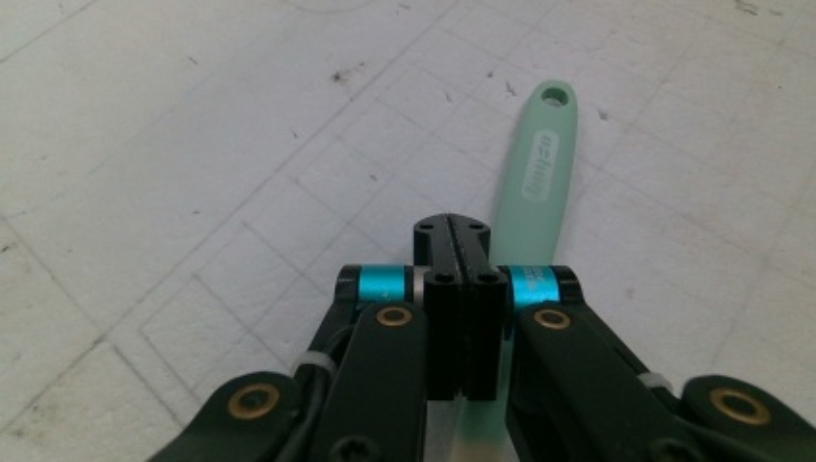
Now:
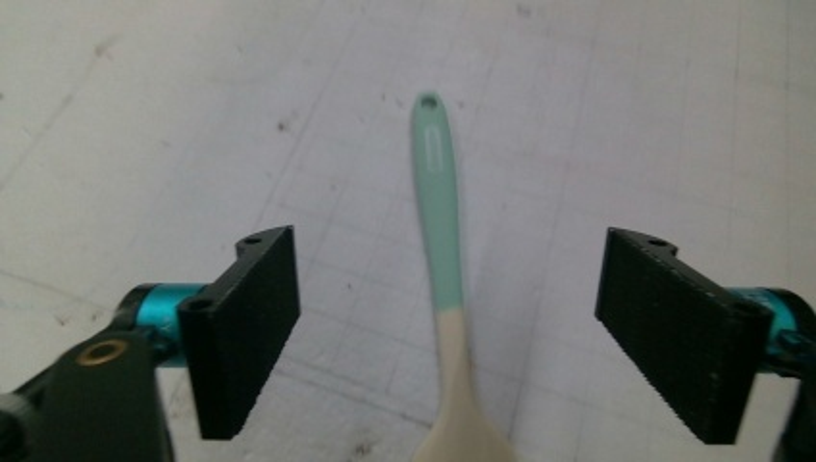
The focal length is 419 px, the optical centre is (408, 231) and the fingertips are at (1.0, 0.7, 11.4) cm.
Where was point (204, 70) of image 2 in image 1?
out of view
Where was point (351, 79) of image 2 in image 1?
[453, 42]
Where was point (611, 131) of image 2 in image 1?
out of view
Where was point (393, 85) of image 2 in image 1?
[510, 63]
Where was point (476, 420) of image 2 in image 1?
out of view
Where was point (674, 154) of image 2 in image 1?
out of view
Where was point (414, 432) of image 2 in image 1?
out of view
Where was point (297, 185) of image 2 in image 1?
[325, 159]
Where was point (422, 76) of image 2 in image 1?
[556, 61]
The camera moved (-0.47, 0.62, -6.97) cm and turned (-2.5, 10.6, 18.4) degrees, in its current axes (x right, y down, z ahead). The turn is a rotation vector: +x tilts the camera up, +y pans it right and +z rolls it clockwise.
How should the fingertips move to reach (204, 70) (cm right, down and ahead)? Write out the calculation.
Same point in image 1: out of view, so can't triangulate
Estimated depth ≈ 22.0 cm
Right of the camera = (x - centre x) × depth / focal length = (204 - 408) × 22.0 / 419 = -10.7 cm
Down from the camera = (y - centre y) × depth / focal length = (70 - 231) × 22.0 / 419 = -8.5 cm
From the fingertips = (right, down, depth) - fingertips = (-10.7, -8.5, 22.0) - (1.0, 0.7, 11.4) = (-11.7, -9.2, 10.6) cm
Between the fingers? no
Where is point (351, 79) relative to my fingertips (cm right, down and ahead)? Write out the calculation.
Same point in image 1: (453, 42)
Lens distortion: small
With the camera's turn undone = (453, 42) rotated by (2.5, -10.6, -18.4) degrees = (310, 25)
Disparity in y = 25 - 79 = -54 px
Pixels from centre = 25 - 231 = -206 px
Depth = (focal length × move down - pixels from centre × move ahead) / disparity = (419 × 0.62 - (-206) × (-6.97)) / (-54) = (259.78 - 1435.82) / (-54) = -1176.04 / (-54) = 21.8 cm
Right of the camera = (x - centre x) × depth / focal length = (351 - 408) × 21.8 / 419 = -3.0 cm
Down from the camera = (y - centre y) × depth / focal length = (79 - 231) × 21.8 / 419 = -7.9 cm
From the fingertips = (right, down, depth) - fingertips = (-3.0, -7.9, 21.8) - (1.0, 0.7, 11.4) = (-4.0, -8.6, 10.4) cm
Between the fingers? no
